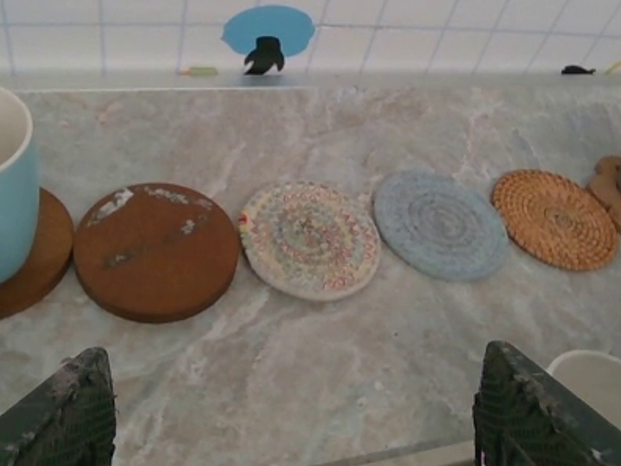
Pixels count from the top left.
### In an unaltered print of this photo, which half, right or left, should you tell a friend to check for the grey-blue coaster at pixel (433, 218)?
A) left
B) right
B

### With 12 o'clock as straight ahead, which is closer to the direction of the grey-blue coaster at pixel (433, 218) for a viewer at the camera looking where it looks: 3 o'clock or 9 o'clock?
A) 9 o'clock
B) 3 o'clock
B

